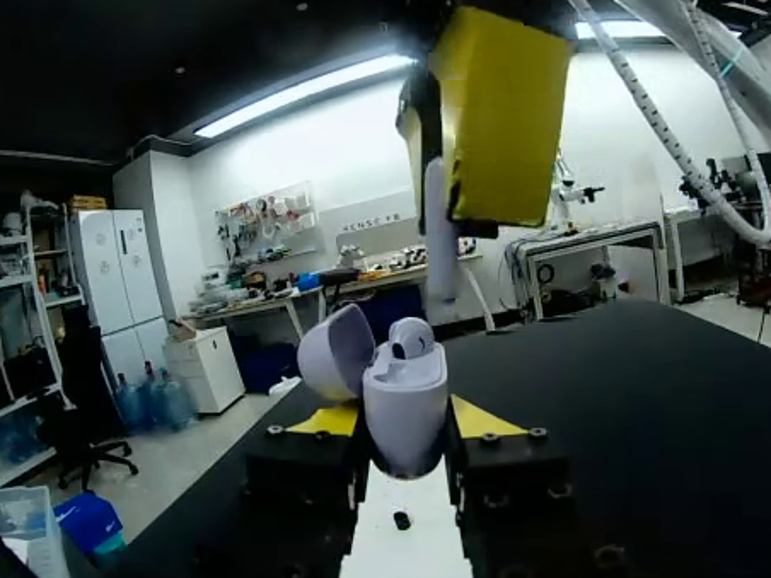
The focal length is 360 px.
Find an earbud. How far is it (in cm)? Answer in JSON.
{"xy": [411, 338], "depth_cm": 10.8}
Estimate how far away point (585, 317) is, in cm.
60.6
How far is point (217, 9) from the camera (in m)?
2.167
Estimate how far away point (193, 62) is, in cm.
268.9
